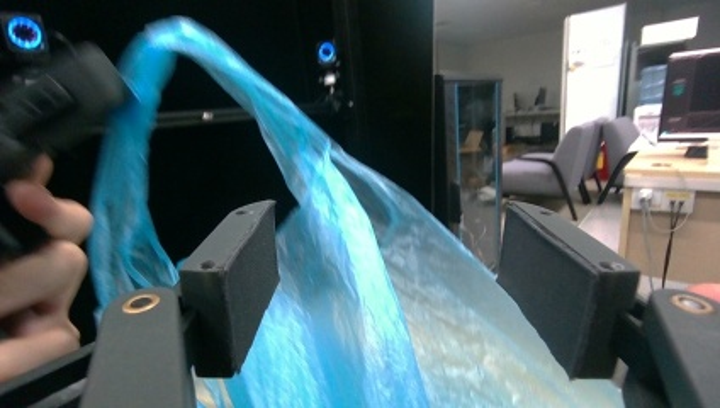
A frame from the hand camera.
Q1. From where this photo was taken, how far away is the spot at (642, 58)? Round it.
A1. 14 ft

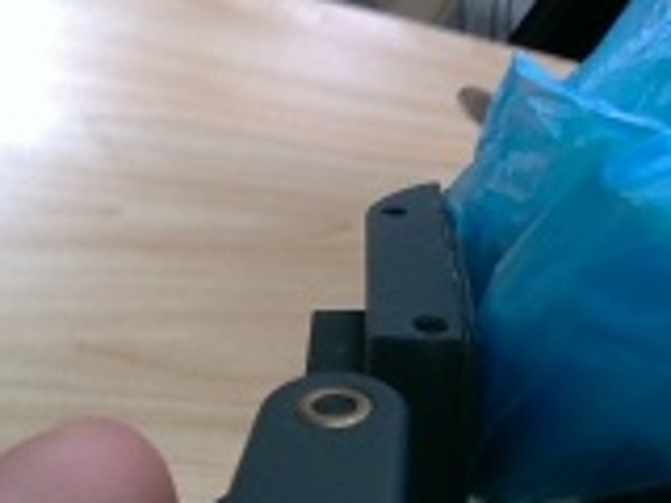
Q2. From where this photo was taken, how far away is the spot at (203, 400)? Round it.
A2. 1 ft

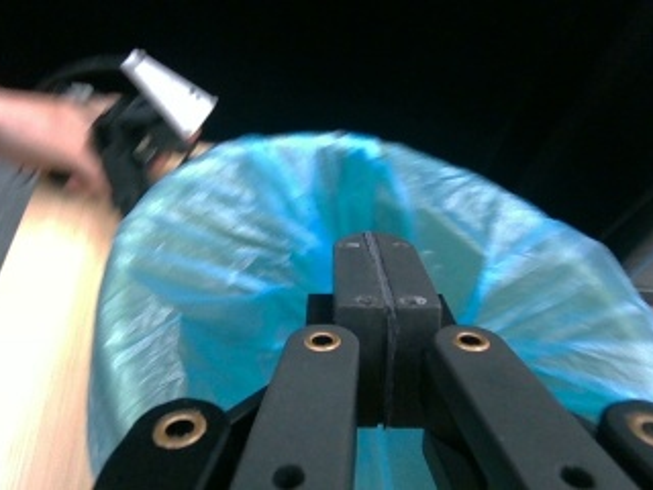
Q3. From where this photo was taken, how far away is the spot at (627, 256)? Round it.
A3. 4 ft

